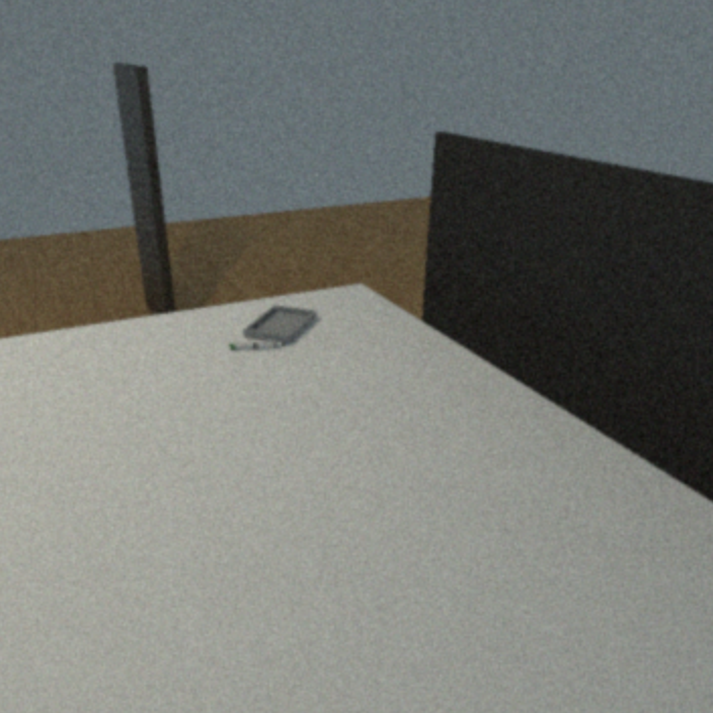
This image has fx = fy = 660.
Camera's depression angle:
25°
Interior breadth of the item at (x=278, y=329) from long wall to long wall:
0.079 meters
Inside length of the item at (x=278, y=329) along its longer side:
0.124 meters
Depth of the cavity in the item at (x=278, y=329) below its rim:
0.011 meters
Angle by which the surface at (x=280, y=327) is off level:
3°
